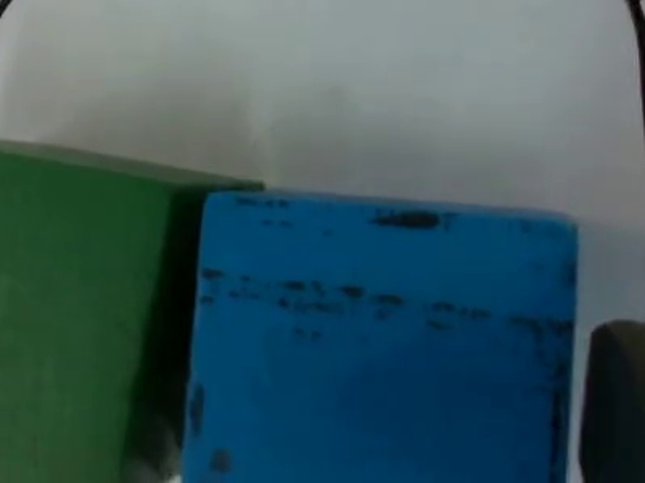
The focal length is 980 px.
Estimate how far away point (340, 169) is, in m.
0.18
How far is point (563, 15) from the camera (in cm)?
17.7
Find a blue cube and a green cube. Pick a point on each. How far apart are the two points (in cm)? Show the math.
Blue cube: at (383, 342), depth ≈ 12.8 cm
Green cube: at (12, 329), depth ≈ 14.3 cm
Gap across the image ≈ 5.2 cm
Depth gap = 14.3 - 12.8 = 1.5 cm
Distance = √(gap across the image² + depth gap²) = √(5.2² + 1.5²) = 5.4 cm
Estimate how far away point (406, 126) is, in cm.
18.2
